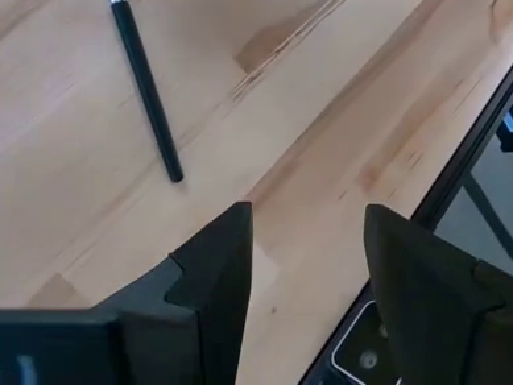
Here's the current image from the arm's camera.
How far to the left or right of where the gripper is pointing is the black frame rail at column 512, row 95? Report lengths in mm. Roughly 171 millimetres to the right for the black frame rail at column 512, row 95.
